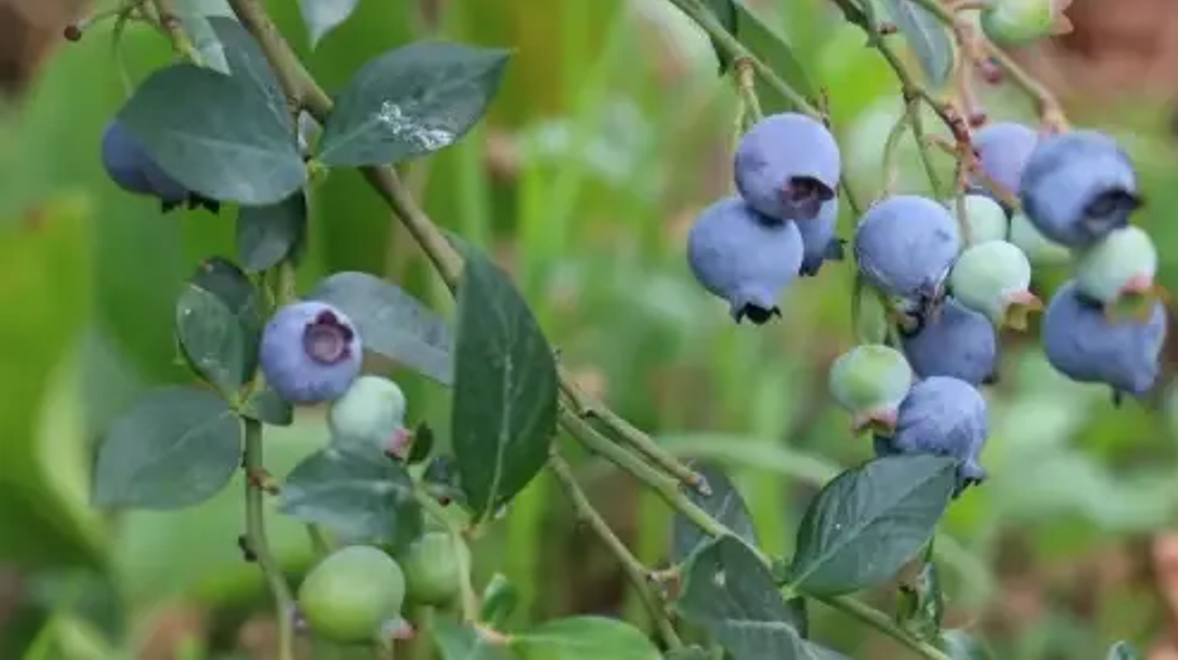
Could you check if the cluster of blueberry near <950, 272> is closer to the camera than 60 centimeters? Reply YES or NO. YES.
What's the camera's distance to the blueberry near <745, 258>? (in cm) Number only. 35.1
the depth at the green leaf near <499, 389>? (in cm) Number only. 33.5
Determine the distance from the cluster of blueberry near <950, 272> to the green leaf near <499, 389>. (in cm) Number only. 5.4
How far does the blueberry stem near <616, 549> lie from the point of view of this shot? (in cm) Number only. 35.9
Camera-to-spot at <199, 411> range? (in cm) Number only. 36.0
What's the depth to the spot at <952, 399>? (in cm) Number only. 35.8
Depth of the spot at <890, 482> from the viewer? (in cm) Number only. 35.9
